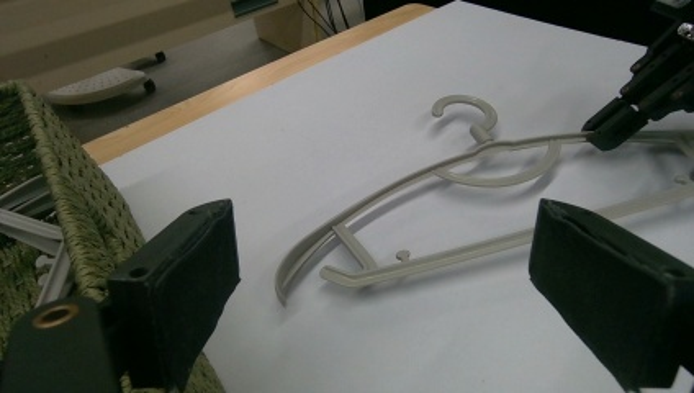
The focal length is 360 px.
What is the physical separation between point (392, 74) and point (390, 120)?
4.11 inches

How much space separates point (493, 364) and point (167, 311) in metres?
0.207

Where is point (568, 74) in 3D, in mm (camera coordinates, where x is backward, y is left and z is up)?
(-431, -270, 149)

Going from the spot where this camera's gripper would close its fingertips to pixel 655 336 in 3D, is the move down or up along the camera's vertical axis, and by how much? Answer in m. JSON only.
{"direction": "down", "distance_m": 0.017}

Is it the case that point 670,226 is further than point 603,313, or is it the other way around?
point 670,226

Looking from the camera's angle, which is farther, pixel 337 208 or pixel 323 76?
pixel 323 76

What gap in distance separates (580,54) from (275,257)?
1.532 ft

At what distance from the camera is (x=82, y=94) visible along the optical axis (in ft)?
5.002

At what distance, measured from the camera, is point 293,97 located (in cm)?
44.4

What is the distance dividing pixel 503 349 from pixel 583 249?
0.558 ft

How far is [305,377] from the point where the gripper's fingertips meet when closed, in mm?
148

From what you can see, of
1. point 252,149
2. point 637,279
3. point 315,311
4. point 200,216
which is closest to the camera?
point 637,279

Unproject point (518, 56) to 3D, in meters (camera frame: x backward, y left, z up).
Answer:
(-0.473, -0.229, 0.187)

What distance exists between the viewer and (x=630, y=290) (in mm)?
66

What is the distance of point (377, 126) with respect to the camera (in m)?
0.387

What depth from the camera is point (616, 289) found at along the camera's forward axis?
0.069 metres

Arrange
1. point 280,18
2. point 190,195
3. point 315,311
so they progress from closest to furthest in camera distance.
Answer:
point 315,311 < point 190,195 < point 280,18

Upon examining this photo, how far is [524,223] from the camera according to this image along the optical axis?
0.283 metres

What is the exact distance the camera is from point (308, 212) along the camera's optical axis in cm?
30.9

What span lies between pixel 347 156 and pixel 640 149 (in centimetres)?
27.6

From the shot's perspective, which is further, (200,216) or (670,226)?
(670,226)

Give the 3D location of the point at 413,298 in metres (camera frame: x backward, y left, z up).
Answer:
(-0.246, -0.046, -0.071)

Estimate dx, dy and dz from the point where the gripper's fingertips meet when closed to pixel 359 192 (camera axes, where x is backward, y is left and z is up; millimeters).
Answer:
(-208, -1, 11)

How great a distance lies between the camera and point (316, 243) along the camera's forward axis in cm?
28.5

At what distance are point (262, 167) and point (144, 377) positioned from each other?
11.75 inches

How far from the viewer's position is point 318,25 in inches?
67.38

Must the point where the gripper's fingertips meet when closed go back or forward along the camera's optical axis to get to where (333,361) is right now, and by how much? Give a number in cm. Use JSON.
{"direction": "forward", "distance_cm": 10.7}
